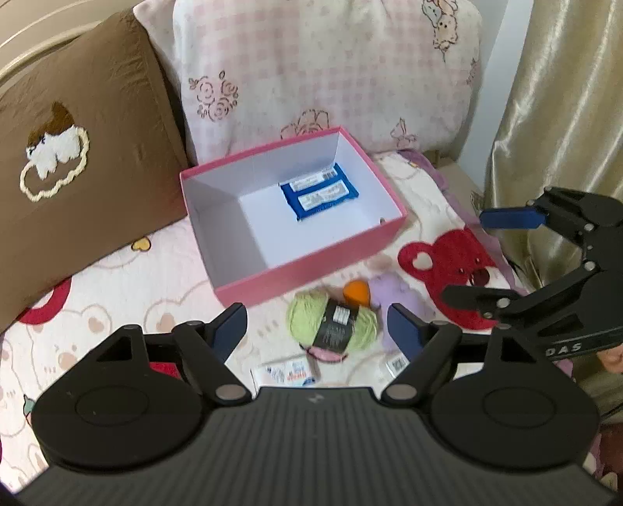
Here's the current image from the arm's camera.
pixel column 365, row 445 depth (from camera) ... 1.7 in
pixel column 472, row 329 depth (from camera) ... 16.8 in
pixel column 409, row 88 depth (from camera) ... 18.9 in
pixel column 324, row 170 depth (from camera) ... 21.6 in
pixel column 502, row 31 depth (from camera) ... 22.6 in
